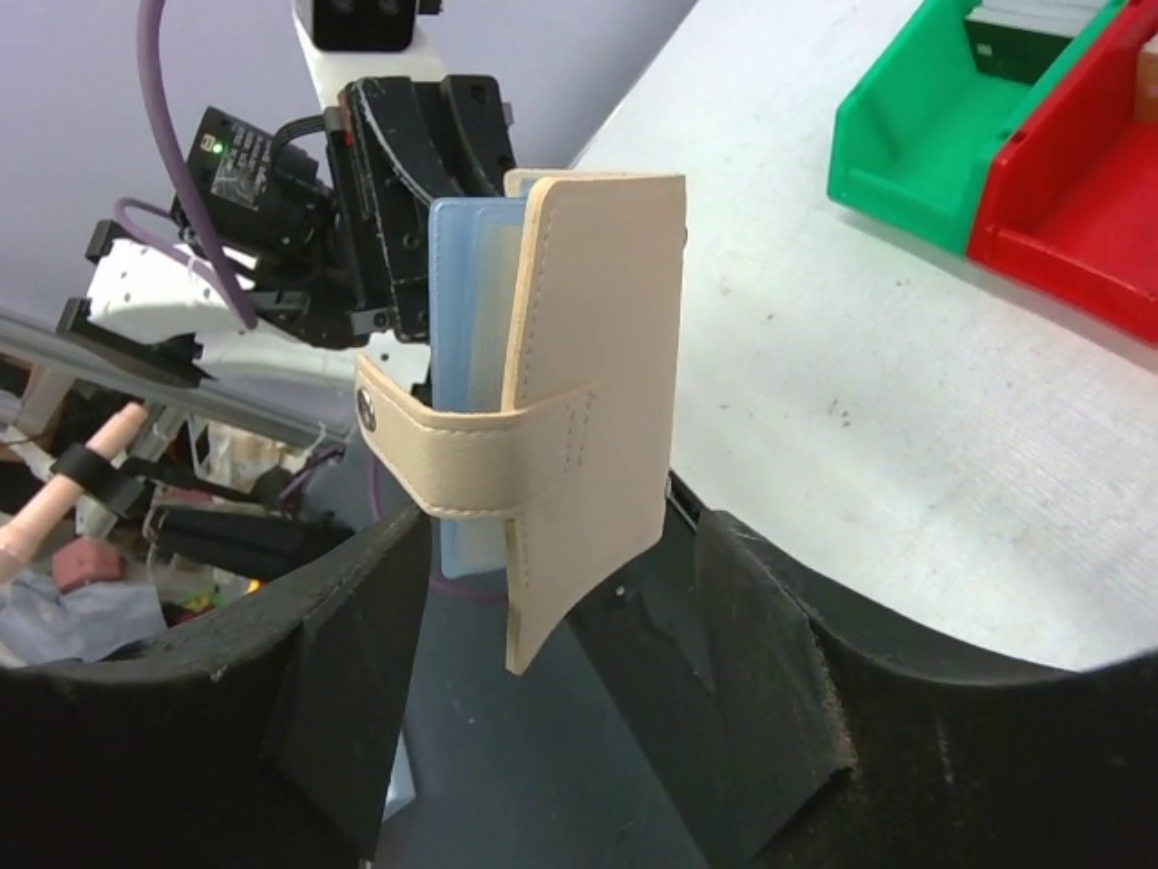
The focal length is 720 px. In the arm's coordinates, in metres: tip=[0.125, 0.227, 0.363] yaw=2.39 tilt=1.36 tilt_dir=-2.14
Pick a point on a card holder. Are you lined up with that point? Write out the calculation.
Card holder: at (569, 462)
Going straight down, the gripper lands at: (969, 670)
Gap right in the image ~ -0.002 m
Gap up in the image ~ 0.016 m
Image right, in the arm's axes = (cos(yaw), sin(yaw)) = (cos(2.39), sin(2.39)) = (-0.731, 0.683)
Image up, in the arm's axes = (-sin(yaw), cos(yaw)) = (-0.683, -0.731)
Move = gap right * image right + gap up * image up = -0.002 * (-0.731, 0.683) + 0.016 * (-0.683, -0.731) = (-0.009, -0.013) m
Target = tip + move = (0.125, 0.227) + (-0.009, -0.013) = (0.116, 0.214) m
Length of the move = sqrt((-0.009)**2 + (-0.013)**2) = 0.016 m
Lined up (within 0.02 m)? 0.016 < 0.02, so yes
